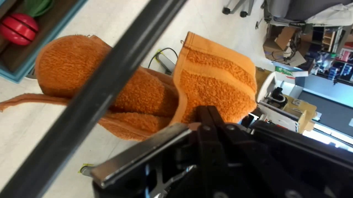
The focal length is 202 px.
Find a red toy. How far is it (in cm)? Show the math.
Location: (19, 28)
Endpoints: (11, 42), (25, 14)
Size in the image = √((25 - 11)² + (42 - 14)²) = 31 px
Physical size ≈ 6.0 cm
Depth = focal length × physical size / size in the image = 202 × 6.0 / 31 = 39.1 cm
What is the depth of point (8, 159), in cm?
115.7
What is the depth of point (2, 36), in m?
0.397
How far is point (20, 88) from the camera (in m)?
1.051
